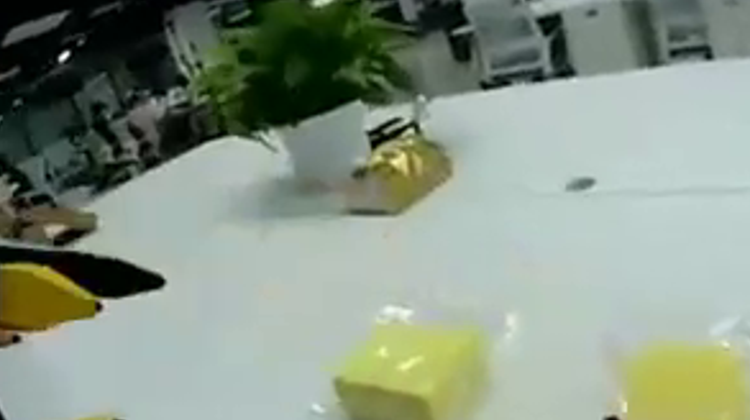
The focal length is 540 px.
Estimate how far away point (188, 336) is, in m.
0.567
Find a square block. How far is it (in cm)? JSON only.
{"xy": [413, 372], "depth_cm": 33.2}
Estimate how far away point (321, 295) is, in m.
0.570
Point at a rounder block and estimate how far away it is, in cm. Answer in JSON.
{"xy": [684, 400], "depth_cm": 22.6}
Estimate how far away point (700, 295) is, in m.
0.346
